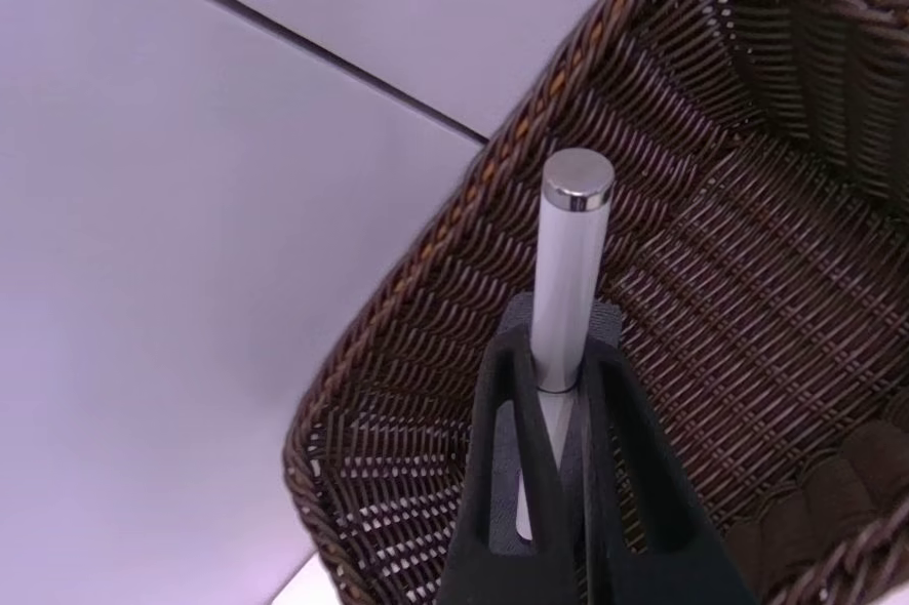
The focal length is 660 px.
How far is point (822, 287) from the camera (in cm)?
27.1
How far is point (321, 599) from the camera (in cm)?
46.8
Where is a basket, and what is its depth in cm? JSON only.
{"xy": [882, 288], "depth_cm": 25.7}
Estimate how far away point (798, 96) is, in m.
0.244
